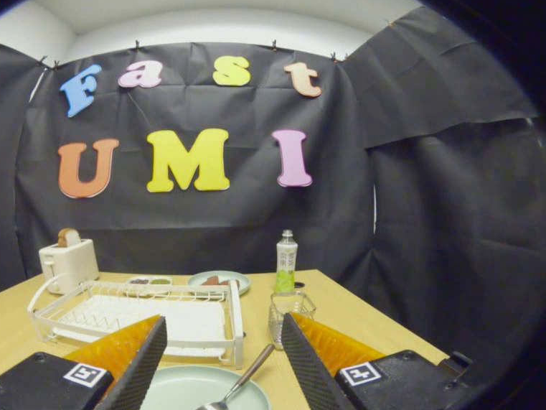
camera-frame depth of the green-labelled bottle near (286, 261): 25 inches
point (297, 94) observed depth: 42 inches
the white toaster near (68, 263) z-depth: 17 inches
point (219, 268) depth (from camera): 36 inches
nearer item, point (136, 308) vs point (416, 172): Point (136, 308)
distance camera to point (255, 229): 38 inches
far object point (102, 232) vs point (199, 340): Point (102, 232)
